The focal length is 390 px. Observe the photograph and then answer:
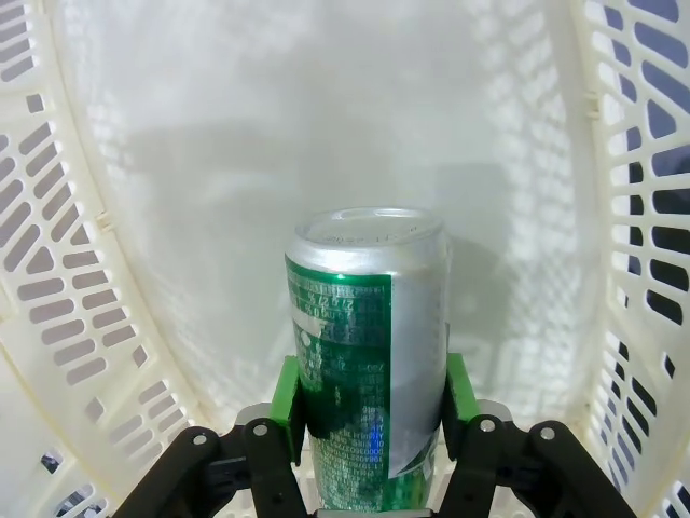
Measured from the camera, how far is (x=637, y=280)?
11.4cm

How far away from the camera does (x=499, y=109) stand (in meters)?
0.132

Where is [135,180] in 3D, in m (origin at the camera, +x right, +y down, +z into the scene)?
(-0.103, -0.042, 0.172)

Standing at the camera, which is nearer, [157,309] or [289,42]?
[289,42]

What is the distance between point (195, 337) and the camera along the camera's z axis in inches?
8.19

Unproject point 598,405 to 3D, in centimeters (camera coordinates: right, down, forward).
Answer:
(13.2, 7.2, 16.2)

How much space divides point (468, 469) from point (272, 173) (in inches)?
5.21

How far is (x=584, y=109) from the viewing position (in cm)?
12.3

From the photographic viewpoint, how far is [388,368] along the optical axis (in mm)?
104

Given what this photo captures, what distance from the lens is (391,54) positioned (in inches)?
5.17

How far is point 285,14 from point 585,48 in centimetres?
11.6

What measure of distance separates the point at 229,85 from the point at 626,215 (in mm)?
164

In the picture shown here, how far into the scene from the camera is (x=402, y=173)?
0.496 ft

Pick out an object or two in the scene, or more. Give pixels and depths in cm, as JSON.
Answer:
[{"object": "slotted walls", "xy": [86, 269], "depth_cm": 16.6}, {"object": "basket can", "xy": [366, 344], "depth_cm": 10.2}]

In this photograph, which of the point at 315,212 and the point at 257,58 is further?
the point at 315,212

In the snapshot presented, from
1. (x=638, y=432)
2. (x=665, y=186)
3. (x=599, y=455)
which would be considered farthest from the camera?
(x=599, y=455)

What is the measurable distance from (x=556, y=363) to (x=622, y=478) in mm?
71

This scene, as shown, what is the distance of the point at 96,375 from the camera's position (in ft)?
0.525
